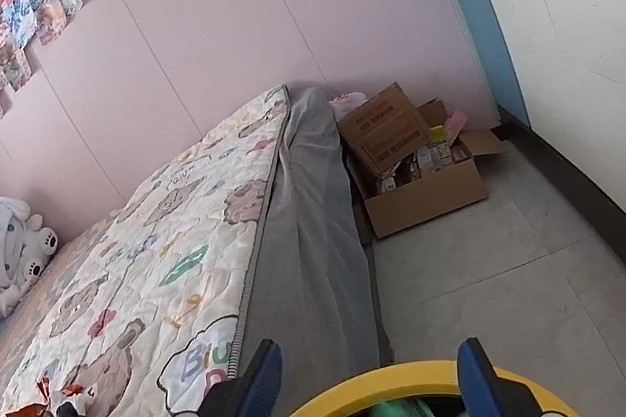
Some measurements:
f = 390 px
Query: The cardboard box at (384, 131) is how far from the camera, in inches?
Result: 53.8
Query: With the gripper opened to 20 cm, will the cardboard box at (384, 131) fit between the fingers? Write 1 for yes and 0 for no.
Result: 0
